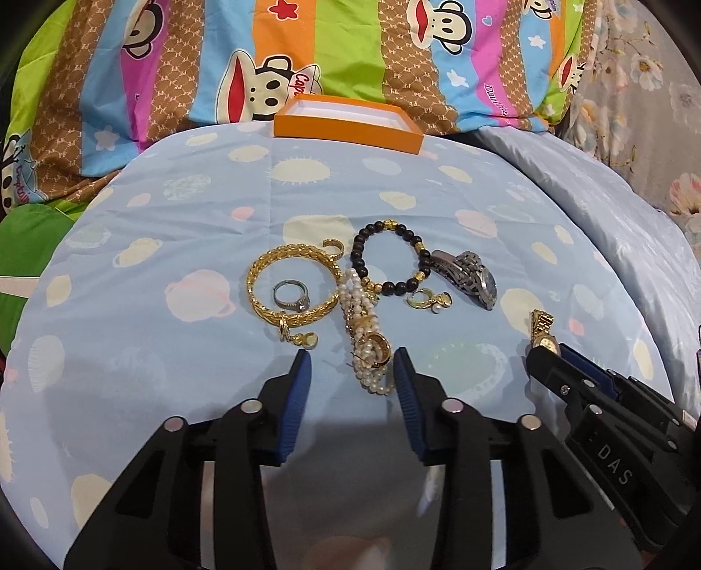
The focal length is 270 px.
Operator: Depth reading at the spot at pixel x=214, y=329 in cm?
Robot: 13.1 centimetres
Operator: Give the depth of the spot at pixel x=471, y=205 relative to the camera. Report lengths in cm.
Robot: 25.8 centimetres
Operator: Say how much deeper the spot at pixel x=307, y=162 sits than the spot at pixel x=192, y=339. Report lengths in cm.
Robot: 14.6 centimetres
